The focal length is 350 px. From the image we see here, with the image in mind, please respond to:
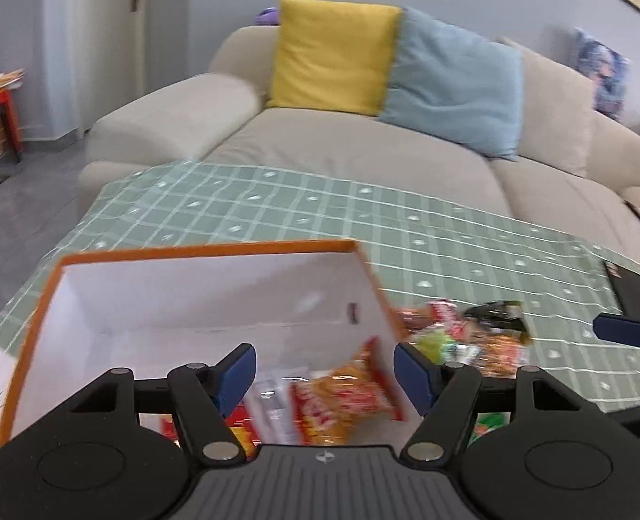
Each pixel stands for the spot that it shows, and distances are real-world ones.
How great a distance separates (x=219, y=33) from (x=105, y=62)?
1362 millimetres

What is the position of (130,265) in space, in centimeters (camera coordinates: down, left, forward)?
(0.4, 17.7, 29.1)

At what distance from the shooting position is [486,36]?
3.492 feet

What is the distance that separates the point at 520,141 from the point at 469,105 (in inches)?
9.30

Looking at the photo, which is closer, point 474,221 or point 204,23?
point 474,221

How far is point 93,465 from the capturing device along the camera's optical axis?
0.047m

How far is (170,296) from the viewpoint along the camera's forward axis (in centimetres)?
32.6

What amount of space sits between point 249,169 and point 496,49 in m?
0.898

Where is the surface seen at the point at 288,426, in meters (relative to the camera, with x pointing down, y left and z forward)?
(0.147, 0.029, 0.283)

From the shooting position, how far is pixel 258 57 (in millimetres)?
1102

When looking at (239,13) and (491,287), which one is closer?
(491,287)

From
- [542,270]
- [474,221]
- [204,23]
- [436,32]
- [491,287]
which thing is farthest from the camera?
[204,23]

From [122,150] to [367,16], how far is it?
829 mm

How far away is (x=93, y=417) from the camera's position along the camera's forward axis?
0.062 meters

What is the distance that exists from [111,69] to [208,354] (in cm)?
265.8

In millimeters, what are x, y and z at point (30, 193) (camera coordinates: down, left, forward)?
(-363, 1537, 1342)

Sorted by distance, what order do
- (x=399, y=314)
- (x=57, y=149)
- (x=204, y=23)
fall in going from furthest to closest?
(x=57, y=149) > (x=204, y=23) > (x=399, y=314)

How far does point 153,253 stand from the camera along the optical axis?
29.3 cm

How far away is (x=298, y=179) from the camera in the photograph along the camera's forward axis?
676mm

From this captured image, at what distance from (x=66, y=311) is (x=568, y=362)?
0.608m

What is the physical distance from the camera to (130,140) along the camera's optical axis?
69.1 cm

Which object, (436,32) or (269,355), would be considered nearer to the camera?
(269,355)

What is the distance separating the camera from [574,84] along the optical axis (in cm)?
89.8
